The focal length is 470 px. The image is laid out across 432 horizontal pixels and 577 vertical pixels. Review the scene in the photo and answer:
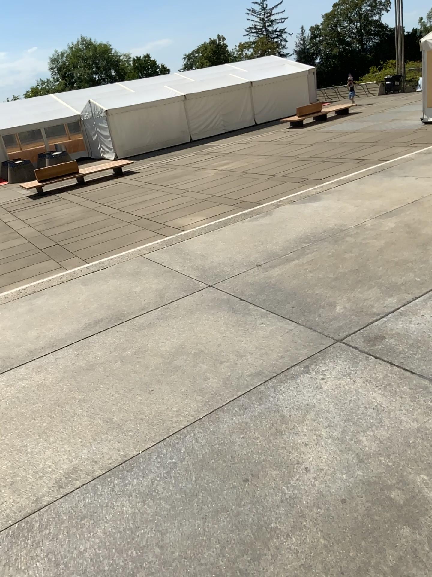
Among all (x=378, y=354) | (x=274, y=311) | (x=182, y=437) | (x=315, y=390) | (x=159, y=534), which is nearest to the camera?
(x=159, y=534)

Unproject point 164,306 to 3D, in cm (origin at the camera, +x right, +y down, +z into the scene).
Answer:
(-39, 19, 362)

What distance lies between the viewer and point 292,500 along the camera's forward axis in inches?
68.5

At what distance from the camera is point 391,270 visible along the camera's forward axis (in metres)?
3.38

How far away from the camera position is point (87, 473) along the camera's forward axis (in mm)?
2066

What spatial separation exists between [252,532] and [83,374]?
1.57 m

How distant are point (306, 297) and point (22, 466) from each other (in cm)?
197

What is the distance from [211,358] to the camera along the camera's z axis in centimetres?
279

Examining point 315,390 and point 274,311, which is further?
point 274,311

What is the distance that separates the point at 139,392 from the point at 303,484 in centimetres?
111

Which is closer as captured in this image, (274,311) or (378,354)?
(378,354)

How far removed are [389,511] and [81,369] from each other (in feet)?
6.38

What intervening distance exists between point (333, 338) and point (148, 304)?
5.18ft

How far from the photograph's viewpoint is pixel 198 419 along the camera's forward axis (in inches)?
90.1

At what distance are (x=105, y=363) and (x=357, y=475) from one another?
5.61ft

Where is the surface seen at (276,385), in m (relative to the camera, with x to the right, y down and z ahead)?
(0.32, 0.53, 2.43)

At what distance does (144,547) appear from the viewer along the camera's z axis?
166cm

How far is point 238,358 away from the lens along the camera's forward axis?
2.73 meters

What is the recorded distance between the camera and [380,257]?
362 centimetres

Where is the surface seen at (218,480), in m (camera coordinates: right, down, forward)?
(0.01, 0.79, 1.90)

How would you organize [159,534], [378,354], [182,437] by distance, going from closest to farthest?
1. [159,534]
2. [182,437]
3. [378,354]

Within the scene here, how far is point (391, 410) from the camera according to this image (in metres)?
2.09

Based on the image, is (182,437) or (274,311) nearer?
(182,437)
